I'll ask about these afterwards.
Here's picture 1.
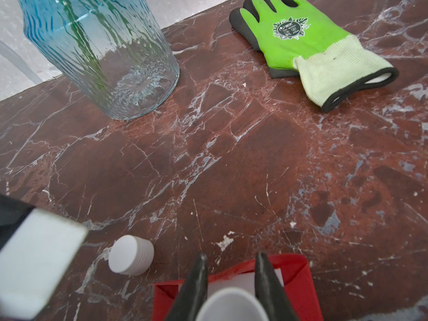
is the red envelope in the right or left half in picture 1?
right
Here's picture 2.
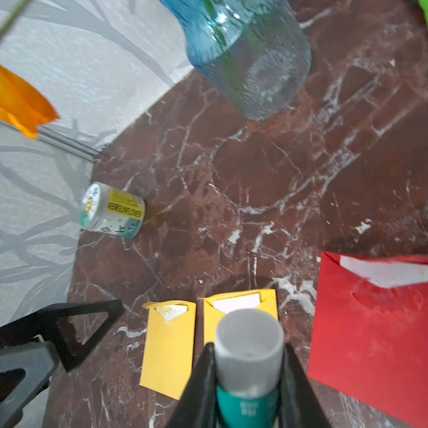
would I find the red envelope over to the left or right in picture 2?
right
